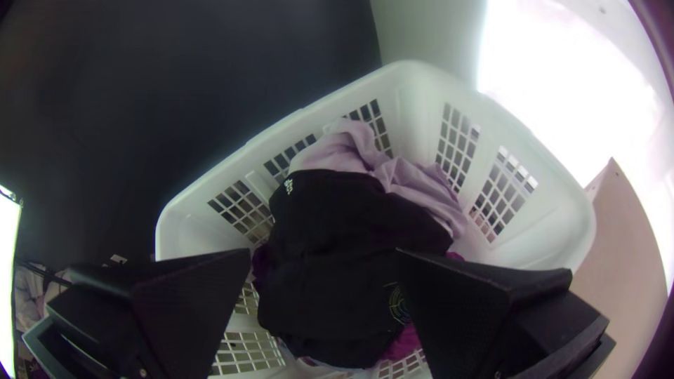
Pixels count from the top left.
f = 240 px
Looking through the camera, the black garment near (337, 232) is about thirty-two centimetres away.
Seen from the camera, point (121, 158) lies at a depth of sixty-two centimetres.
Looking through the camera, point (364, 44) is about eighty-six centimetres away.
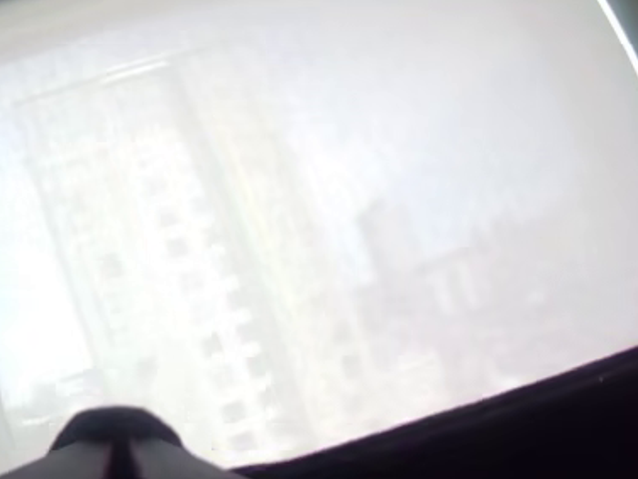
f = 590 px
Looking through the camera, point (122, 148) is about seventy-two centimetres away.
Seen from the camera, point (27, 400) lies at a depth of sixty-one centimetres.
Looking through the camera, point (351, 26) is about eighty-six centimetres away.
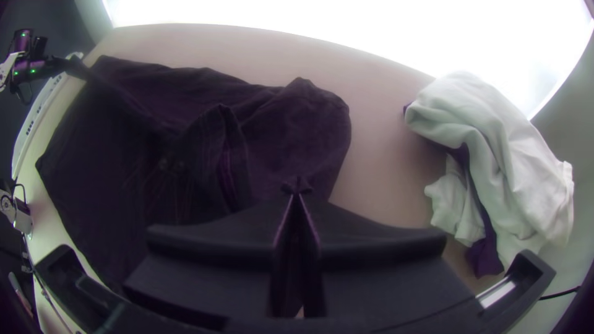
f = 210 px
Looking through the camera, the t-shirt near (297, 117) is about twenty-five centimetres away.
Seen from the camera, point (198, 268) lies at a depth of four centimetres.
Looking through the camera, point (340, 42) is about thirty-eight centimetres away.
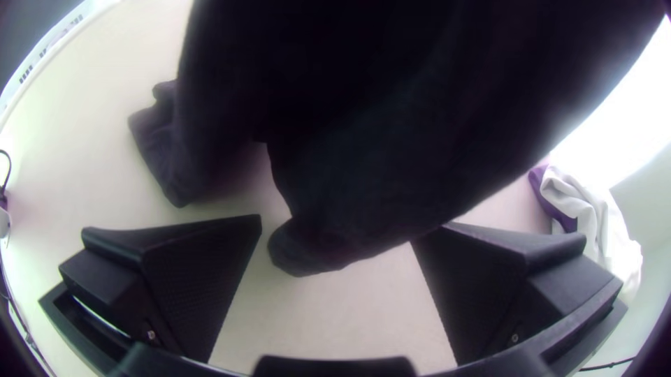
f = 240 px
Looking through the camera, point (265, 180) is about twenty-one centimetres away.
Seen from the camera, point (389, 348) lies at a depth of sixteen centimetres.
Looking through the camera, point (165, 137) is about seventeen centimetres away.
